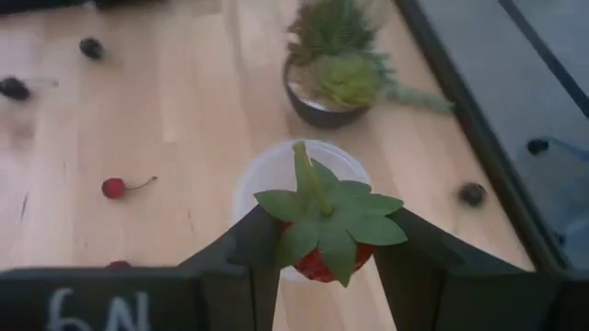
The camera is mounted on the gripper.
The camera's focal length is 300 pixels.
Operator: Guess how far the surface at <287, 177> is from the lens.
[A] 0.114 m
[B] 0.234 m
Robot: [B] 0.234 m
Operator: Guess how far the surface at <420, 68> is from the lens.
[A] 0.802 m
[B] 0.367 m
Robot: [B] 0.367 m
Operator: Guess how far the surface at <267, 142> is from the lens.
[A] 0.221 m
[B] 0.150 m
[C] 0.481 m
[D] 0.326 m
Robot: [D] 0.326 m
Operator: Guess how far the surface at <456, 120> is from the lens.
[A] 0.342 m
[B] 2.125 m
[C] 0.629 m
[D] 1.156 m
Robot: [A] 0.342 m
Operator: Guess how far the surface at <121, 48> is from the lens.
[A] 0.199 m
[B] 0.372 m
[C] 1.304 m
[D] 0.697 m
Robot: [B] 0.372 m
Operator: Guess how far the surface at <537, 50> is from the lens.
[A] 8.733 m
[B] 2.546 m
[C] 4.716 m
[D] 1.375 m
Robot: [D] 1.375 m
